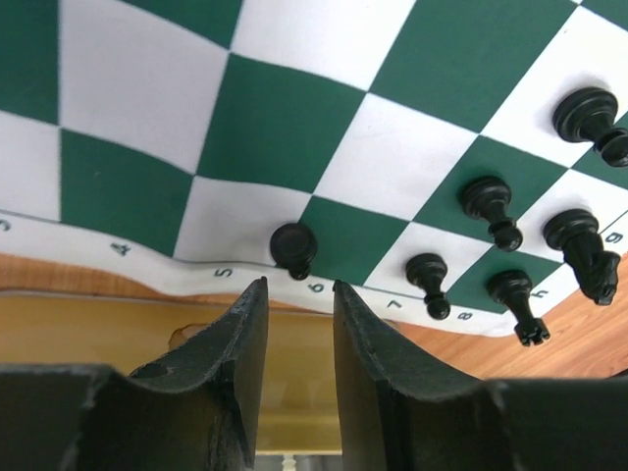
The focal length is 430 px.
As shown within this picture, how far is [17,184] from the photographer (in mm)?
122

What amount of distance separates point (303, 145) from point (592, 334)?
0.19m

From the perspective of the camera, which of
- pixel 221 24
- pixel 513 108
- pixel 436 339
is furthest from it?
pixel 436 339

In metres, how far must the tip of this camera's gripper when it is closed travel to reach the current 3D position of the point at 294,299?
0.02

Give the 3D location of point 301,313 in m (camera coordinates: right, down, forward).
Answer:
(-0.005, 0.033, 0.179)

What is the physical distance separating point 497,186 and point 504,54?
4.1 centimetres

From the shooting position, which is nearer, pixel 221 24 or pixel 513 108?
pixel 221 24

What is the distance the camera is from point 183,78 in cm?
10.4

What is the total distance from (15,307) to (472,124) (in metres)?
0.17

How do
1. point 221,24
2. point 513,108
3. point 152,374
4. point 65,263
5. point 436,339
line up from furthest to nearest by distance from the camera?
point 436,339
point 65,263
point 513,108
point 221,24
point 152,374

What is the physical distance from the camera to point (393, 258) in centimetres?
16.0

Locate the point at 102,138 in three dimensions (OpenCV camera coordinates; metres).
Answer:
(-0.058, -0.026, 0.114)

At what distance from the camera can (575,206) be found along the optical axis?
150mm

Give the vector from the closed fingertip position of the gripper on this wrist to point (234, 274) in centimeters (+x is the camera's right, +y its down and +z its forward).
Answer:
(-2.5, -0.5, 0.8)

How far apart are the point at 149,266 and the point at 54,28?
0.08m

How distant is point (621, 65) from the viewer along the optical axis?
11.3 cm

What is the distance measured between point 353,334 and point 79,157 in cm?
9.0

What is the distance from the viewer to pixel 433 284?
0.512 feet

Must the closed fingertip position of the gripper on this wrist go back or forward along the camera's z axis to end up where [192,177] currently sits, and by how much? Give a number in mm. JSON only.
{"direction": "back", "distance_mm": 24}

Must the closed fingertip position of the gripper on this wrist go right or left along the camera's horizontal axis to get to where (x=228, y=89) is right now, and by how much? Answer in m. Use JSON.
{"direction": "left", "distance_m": 0.017}

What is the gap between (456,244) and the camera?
158mm

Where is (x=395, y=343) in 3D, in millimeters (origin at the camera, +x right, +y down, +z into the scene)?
(18, 23, 92)

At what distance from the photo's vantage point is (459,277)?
173 mm

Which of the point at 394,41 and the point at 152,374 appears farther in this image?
the point at 394,41

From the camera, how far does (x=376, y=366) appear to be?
7.8 centimetres
